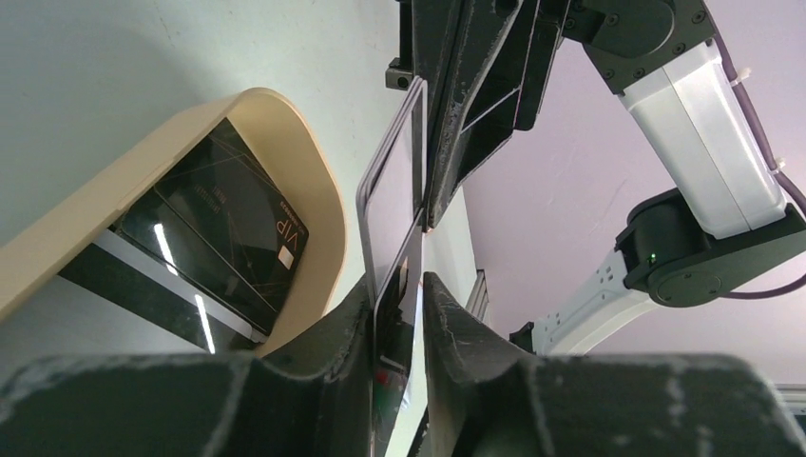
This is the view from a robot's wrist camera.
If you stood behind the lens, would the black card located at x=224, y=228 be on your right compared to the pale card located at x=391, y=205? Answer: no
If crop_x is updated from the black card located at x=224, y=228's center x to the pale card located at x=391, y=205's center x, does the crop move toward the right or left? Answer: right
